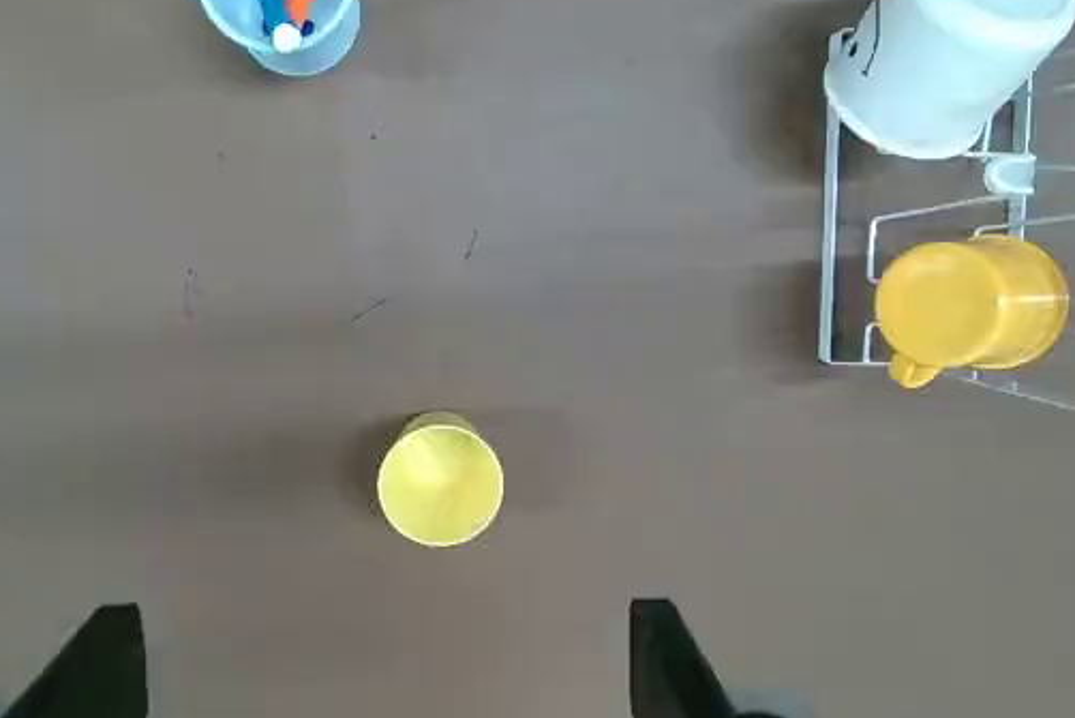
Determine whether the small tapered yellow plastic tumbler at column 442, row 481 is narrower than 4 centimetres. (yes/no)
No.
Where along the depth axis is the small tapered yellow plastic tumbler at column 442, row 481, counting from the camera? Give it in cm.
53.0 centimetres.
